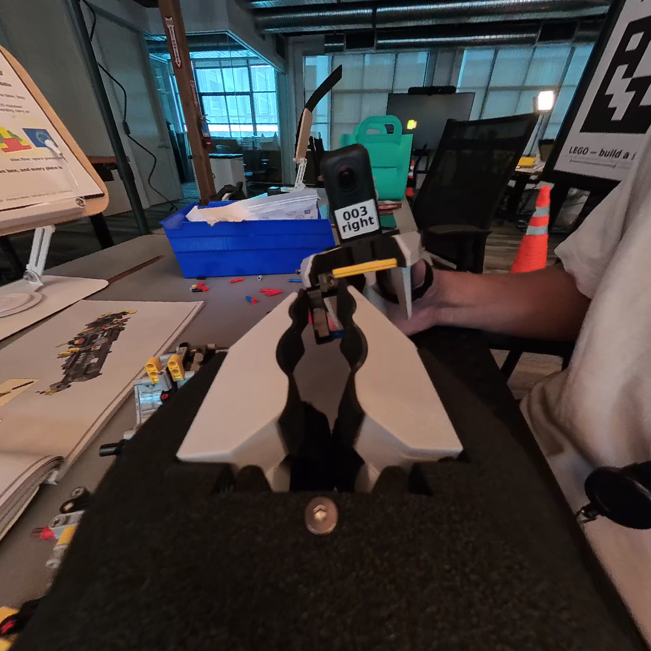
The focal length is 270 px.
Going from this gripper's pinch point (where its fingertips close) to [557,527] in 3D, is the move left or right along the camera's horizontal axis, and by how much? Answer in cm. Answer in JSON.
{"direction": "right", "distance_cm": 4.4}

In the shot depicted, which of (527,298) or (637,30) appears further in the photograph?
(637,30)

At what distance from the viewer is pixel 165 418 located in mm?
72

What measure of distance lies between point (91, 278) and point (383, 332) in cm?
61.5

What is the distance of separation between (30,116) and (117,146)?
0.316 metres

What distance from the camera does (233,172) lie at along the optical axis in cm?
493.5

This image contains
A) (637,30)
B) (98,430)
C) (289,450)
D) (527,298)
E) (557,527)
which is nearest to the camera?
(557,527)

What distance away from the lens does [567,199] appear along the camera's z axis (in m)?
3.280

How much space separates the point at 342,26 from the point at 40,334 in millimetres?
6592

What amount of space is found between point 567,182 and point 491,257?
2.495 meters

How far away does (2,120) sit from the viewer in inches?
13.78

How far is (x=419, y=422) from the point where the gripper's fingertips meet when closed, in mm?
94

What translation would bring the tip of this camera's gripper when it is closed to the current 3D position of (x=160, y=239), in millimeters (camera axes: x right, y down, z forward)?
(-433, -210, 563)

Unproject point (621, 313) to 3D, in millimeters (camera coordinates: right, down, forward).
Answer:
(228, -9, 211)

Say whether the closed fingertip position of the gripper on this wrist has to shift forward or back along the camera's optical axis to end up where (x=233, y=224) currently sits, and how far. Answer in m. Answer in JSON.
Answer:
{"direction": "forward", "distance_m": 0.302}

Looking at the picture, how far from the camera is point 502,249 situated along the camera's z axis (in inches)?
117.28

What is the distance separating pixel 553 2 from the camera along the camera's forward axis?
3.724m

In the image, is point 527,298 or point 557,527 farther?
point 527,298

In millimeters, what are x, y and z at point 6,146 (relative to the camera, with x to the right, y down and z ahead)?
(-404, -227, 347)

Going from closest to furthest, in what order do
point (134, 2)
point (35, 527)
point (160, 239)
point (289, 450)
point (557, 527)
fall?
point (557, 527)
point (289, 450)
point (35, 527)
point (160, 239)
point (134, 2)

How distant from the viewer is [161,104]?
4.731m

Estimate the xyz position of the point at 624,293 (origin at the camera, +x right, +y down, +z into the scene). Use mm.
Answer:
(232, -25, 212)

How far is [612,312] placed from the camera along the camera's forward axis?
215mm

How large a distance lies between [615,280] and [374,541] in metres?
0.292

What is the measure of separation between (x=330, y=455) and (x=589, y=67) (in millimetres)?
827

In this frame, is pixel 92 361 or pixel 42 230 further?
pixel 42 230

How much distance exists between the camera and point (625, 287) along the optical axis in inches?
8.35
